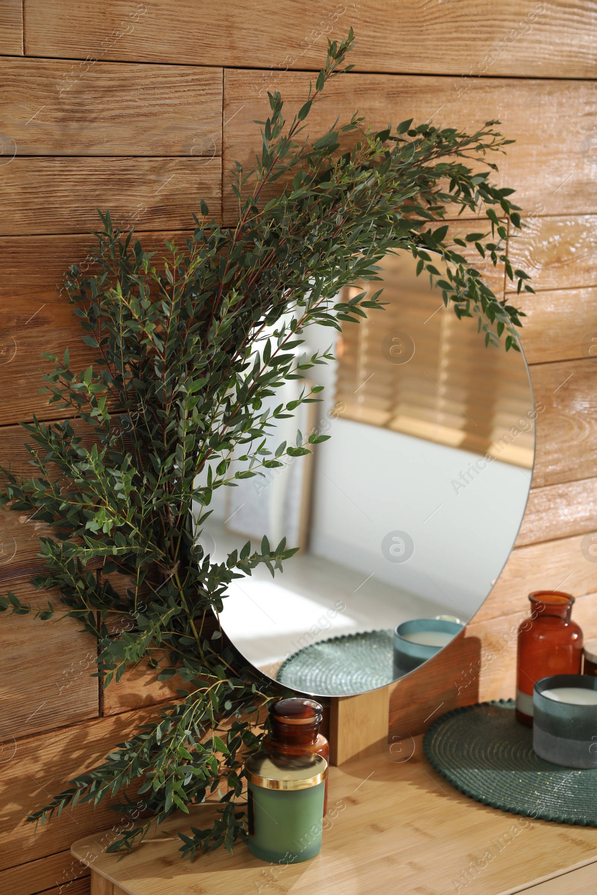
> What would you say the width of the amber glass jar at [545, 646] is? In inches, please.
2.8
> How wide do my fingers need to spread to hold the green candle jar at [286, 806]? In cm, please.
6.7
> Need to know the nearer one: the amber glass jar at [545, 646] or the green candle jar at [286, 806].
green candle jar
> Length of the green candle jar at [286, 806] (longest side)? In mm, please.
97
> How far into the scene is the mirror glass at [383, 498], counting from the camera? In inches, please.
53.2
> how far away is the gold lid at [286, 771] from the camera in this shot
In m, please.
1.188
